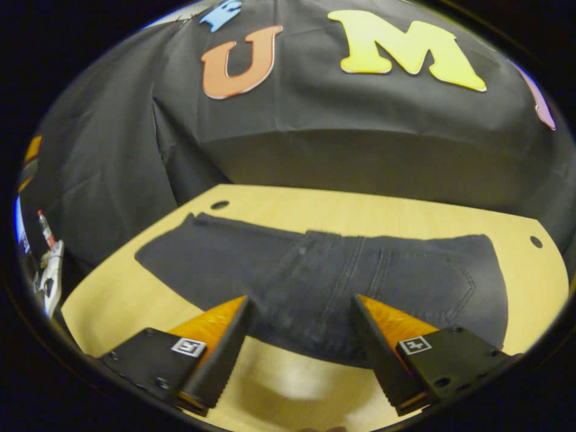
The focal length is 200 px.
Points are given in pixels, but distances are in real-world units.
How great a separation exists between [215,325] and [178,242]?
0.333 metres

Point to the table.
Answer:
(113,300)

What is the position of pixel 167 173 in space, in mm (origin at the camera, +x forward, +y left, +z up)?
(705, 534, 216)

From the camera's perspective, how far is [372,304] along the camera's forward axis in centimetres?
12.0

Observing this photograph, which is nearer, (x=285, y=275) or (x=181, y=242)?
(x=285, y=275)

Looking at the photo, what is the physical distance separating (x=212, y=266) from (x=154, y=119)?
0.730 metres

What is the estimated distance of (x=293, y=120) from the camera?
0.435 metres

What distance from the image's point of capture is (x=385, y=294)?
19.6 cm

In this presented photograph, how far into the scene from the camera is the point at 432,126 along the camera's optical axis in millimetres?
287

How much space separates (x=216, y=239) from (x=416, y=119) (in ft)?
1.686

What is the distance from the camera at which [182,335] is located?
0.251 ft

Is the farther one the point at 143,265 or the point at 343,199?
the point at 343,199

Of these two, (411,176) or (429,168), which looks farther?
(411,176)

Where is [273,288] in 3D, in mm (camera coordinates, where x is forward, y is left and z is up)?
(234, 20, -108)

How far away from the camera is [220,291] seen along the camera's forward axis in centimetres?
24.3

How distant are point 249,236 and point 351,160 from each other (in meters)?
0.313

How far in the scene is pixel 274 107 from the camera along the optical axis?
0.435 m

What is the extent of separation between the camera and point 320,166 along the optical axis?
487mm
